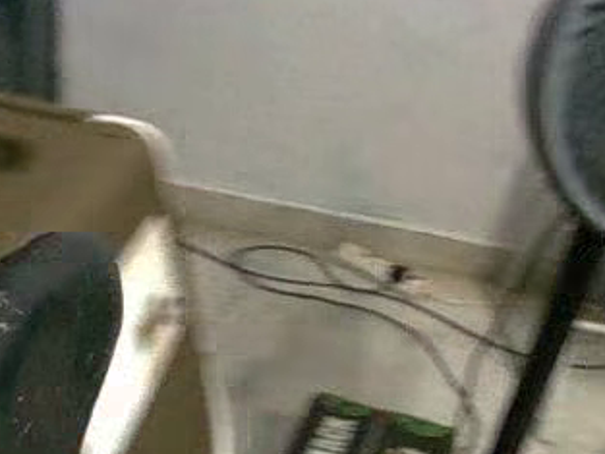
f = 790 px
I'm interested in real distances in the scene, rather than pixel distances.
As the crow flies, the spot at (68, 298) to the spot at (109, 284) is 1.4 cm.
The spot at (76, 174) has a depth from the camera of 27.6 cm.
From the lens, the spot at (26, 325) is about 7.2 cm away.
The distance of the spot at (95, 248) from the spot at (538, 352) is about 75.0 cm.
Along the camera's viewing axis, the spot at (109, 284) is 9.6 cm out.
